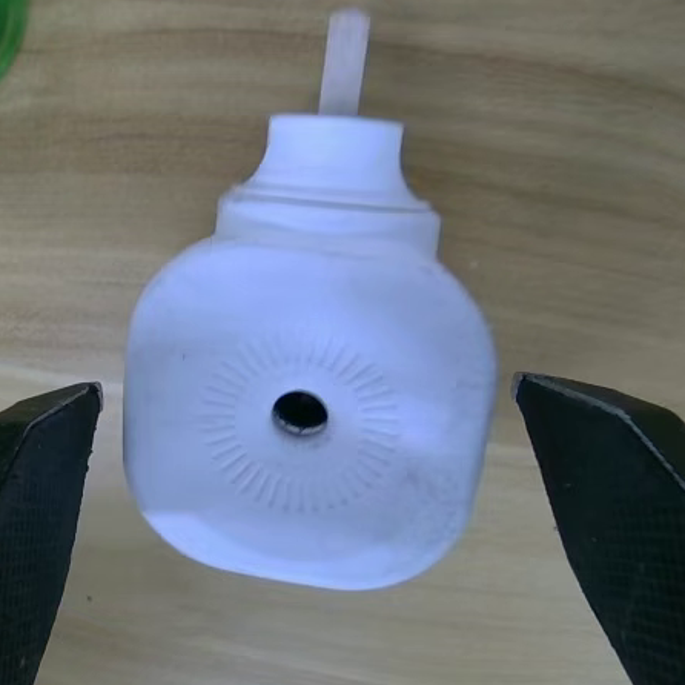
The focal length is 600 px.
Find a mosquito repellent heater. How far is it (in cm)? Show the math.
Location: (309, 413)
Endpoints: (164, 270), (486, 325)
Apparent span = √((486 − 164)² + (325 − 270)²) = 327 px
True span ≈ 4.8 cm
Distance = focal length × true span ÷ apparent span = 600 × 4.8 ÷ 327 = 8.8 cm
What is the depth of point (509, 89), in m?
0.108
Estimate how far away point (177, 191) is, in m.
0.123
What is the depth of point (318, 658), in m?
0.155
